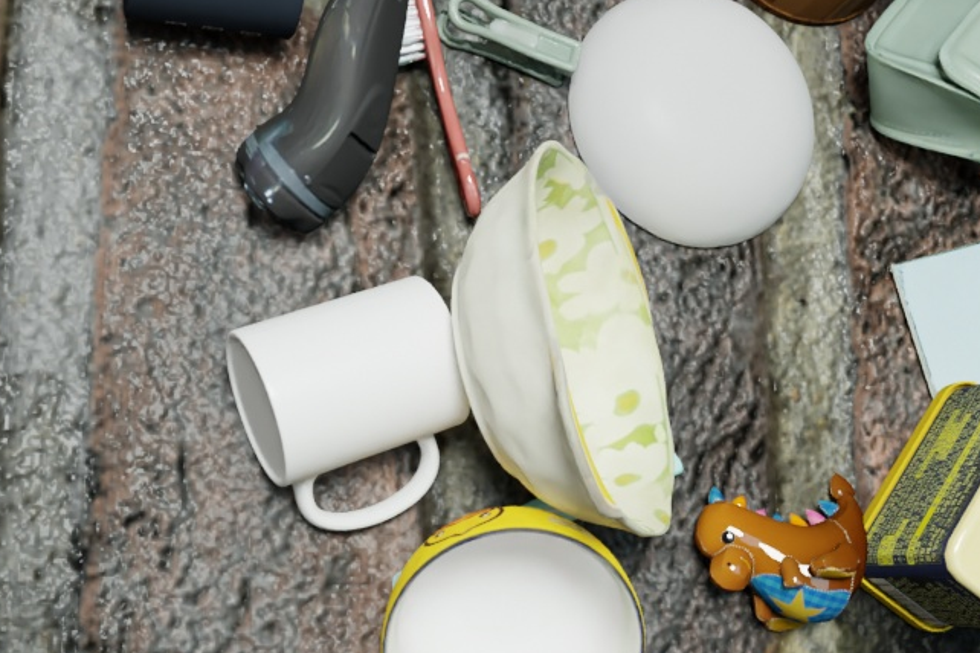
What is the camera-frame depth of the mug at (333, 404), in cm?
65.1
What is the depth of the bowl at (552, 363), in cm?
65.6
